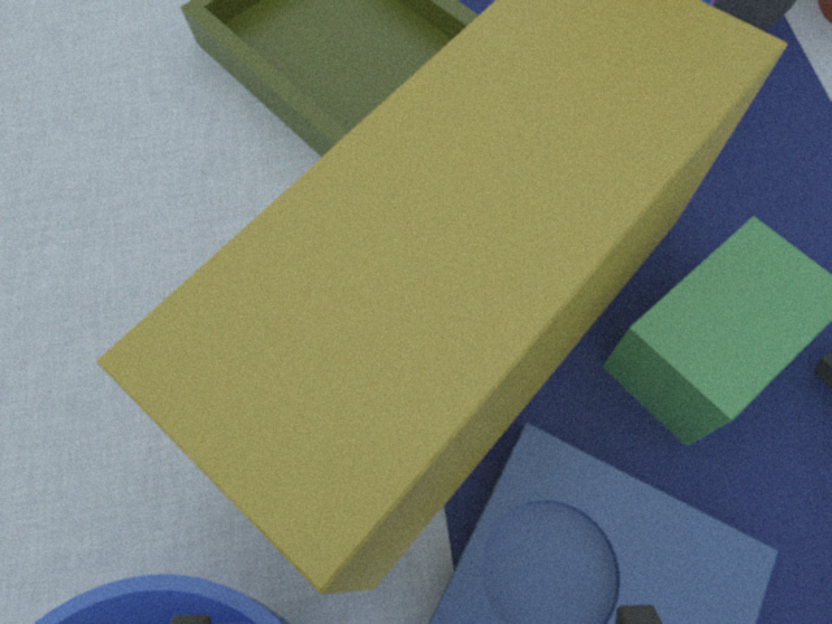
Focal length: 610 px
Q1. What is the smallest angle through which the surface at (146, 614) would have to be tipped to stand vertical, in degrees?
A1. 10

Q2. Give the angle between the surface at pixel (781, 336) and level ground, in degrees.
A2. 0

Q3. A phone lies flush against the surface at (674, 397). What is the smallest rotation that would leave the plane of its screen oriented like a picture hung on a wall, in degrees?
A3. 0

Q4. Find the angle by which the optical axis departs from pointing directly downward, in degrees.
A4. 24

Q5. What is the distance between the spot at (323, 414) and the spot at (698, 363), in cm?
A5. 12.7

